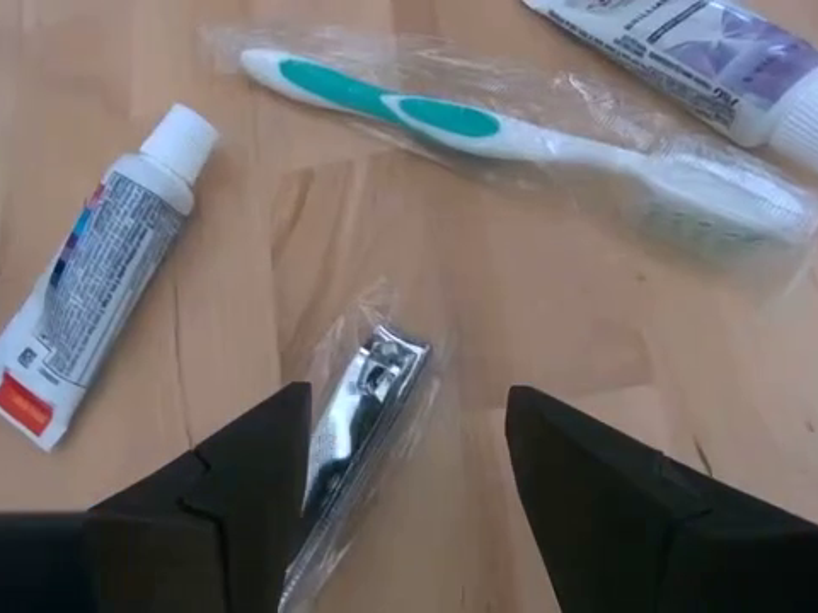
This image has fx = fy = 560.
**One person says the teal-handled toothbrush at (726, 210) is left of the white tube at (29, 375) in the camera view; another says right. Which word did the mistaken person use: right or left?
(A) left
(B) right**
A

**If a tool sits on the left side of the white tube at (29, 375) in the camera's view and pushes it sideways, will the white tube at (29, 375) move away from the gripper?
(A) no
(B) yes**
A

